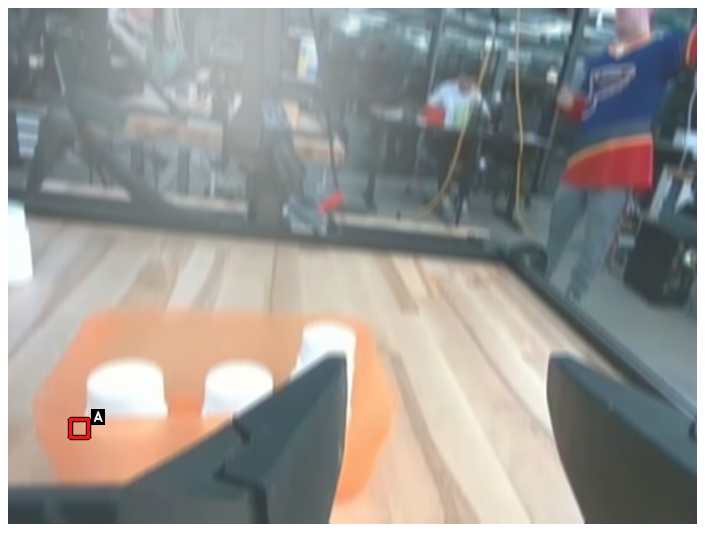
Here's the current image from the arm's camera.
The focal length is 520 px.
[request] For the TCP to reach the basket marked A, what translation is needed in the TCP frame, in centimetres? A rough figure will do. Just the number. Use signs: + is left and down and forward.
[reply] (17, 9, 11)
